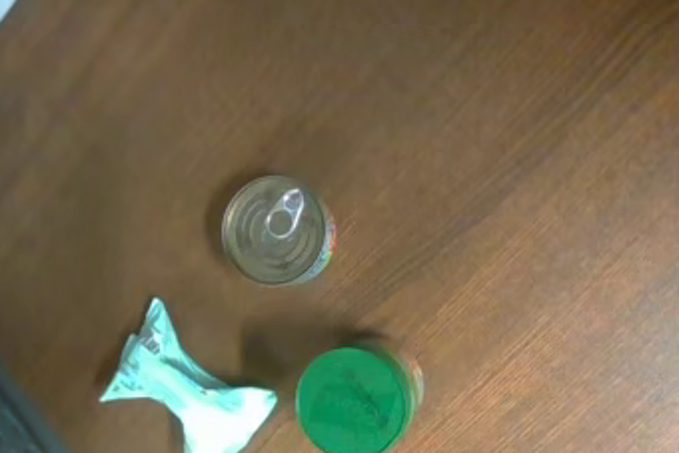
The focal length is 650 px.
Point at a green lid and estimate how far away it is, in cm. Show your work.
Position in the image: (356, 398)
Endpoints: (298, 385), (408, 422)
Span in the image = sqrt((408 - 298)^2 + (422 - 385)^2) = 116 px
Real span: about 6.7 cm
Depth = focal length * real span / span in the image = 650 * 6.7 / 116 = 37.5 cm
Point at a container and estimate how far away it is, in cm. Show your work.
Position in the image: (276, 224)
Endpoints: (222, 230), (334, 230)
Span in the image = 334 - 222 = 112 px
Real span: about 8.0 cm
Depth = focal length * real span / span in the image = 650 * 8.0 / 112 = 46.4 cm
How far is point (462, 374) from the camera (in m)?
0.438
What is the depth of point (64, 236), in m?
0.534
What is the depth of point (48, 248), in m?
0.539
